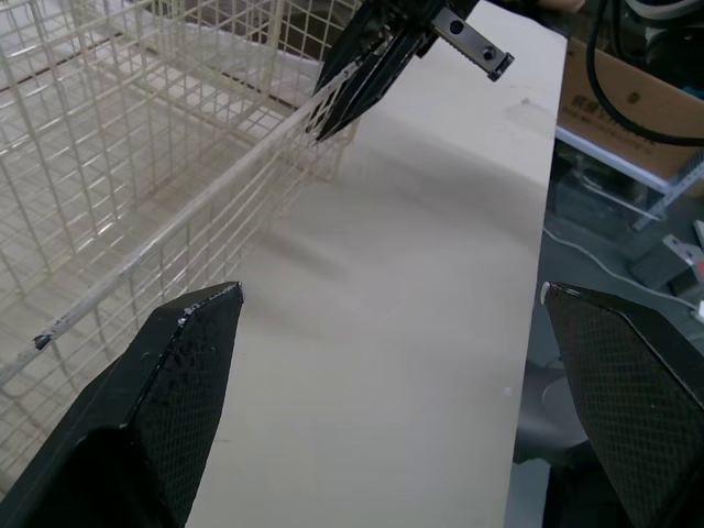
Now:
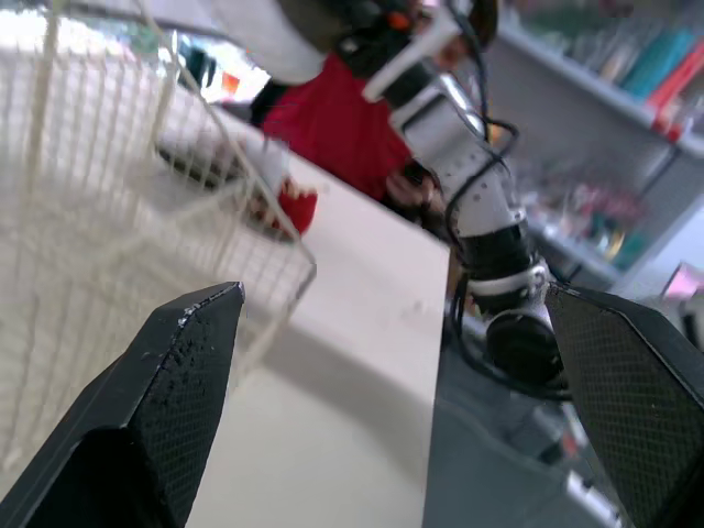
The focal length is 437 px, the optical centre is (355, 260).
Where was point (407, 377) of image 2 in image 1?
[514, 174]
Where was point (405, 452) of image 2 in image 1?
[513, 245]
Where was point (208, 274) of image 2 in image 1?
[283, 78]
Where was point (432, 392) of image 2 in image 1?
[544, 188]
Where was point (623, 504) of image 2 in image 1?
on the gripper
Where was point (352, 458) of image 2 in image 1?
[455, 249]
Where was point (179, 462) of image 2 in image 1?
on the gripper
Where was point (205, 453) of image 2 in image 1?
on the gripper
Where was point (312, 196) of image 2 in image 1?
out of view
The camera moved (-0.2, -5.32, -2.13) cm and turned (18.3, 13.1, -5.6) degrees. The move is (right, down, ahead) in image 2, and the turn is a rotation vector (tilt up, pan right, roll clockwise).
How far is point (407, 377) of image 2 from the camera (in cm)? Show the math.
Same point in image 1: (514, 174)
Lens distortion: small
Corrected for the turn = (514, 174) rotated by (-18.3, -13.1, 5.6) degrees = (407, 326)
Shift in y = 326 − 377 = -51 px
Pixels from centre = 326 − 260 = 66 px
Depth = (focal length × move down − pixels from centre × move ahead) / shift = (437 × (-5.32) − 66 × (-2.13)) / (-51) = (-2324.84 − (-140.58)) / (-51) = -2184.26 / (-51) = 42.8 cm
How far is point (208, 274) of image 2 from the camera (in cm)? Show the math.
Same point in image 1: (283, 78)
Lens distortion: small
Corrected for the turn = (283, 78) rotated by (-18.3, -13.1, 5.6) degrees = (196, 211)
Shift in y = 211 − 274 = -63 px
Pixels from centre = 211 − 260 = -49 px
Depth = (focal length × move down − pixels from centre × move ahead) / shift = (437 × (-5.32) − (-49) × (-2.13)) / (-63) = (-2324.84 − 104.37) / (-63) = -2429.21 / (-63) = 38.6 cm
